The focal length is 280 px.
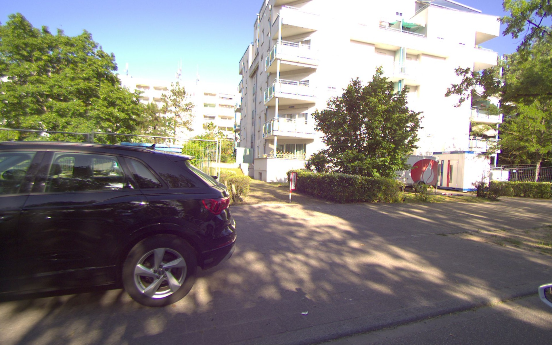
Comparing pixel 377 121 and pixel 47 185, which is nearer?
pixel 47 185

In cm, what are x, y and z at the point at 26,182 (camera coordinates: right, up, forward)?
(-218, -6, 246)

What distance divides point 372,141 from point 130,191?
1026 cm

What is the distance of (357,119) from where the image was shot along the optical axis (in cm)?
1206

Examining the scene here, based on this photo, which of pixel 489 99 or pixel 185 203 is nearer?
pixel 185 203

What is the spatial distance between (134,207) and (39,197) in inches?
30.9

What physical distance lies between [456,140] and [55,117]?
107ft

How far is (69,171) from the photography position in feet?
12.3

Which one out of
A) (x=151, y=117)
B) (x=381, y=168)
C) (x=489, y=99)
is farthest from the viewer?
(x=151, y=117)

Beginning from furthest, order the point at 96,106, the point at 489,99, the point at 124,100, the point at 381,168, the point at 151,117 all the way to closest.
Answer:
1. the point at 151,117
2. the point at 124,100
3. the point at 96,106
4. the point at 381,168
5. the point at 489,99

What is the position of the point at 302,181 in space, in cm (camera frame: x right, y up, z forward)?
(111, -32, 1291)

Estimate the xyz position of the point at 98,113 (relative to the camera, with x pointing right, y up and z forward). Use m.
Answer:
(-12.12, 3.95, 19.07)

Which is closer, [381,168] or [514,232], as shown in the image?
[514,232]

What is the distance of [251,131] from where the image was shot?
33286 mm

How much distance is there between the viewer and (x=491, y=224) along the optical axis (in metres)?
7.54

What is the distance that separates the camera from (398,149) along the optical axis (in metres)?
11.8

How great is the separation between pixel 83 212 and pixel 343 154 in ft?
34.4

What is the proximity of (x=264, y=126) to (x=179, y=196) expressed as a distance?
20182 millimetres

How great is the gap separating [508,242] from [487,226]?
1.51m

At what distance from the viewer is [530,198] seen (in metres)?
14.8

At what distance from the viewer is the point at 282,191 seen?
42.7ft

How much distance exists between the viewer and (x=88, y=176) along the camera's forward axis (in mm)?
2873

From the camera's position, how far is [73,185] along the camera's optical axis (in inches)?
127
